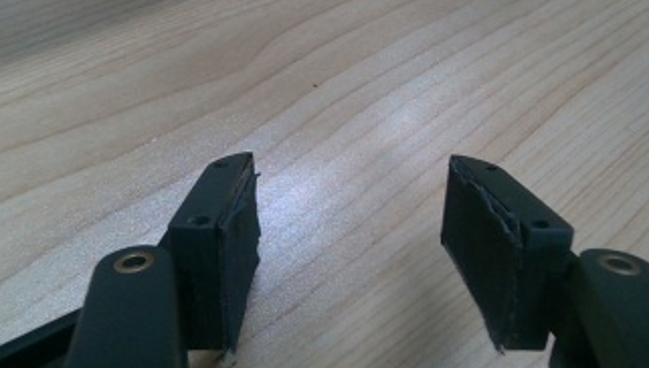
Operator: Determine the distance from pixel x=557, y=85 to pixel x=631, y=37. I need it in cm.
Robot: 5.3
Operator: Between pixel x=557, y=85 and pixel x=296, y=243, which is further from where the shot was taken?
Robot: pixel x=557, y=85
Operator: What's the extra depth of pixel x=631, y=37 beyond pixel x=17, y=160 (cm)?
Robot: 7.2
